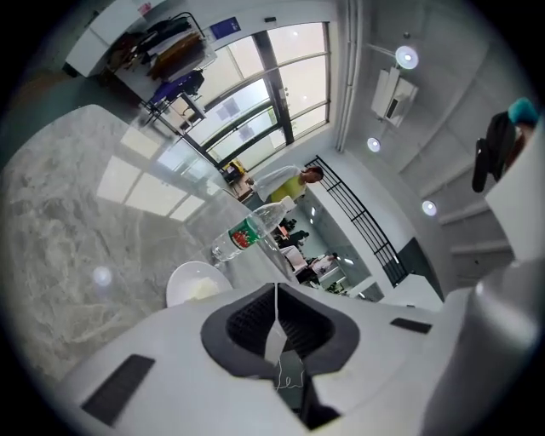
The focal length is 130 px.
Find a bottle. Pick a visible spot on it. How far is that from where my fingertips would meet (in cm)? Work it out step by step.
Where the fingertips would meet: pixel (282, 277), depth ~ 11.0 cm
Bottle: pixel (261, 221), depth ~ 30.1 cm
Forward = object depth - fingertip depth = 30.1 - 11.0 = 19.1 cm
Right of the fingertips ~ -3.6 cm
Down from the fingertips ~ -4.6 cm
Straight-line distance = sqrt(forward**2 + right**2 + down**2) = sqrt(19.1**2 + (-3.6)**2 + (-4.6)**2) = 20.0 cm
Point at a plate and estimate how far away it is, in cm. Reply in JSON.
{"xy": [188, 274], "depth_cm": 20.4}
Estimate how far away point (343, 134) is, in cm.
409.2
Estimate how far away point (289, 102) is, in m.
2.90
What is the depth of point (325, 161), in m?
5.00
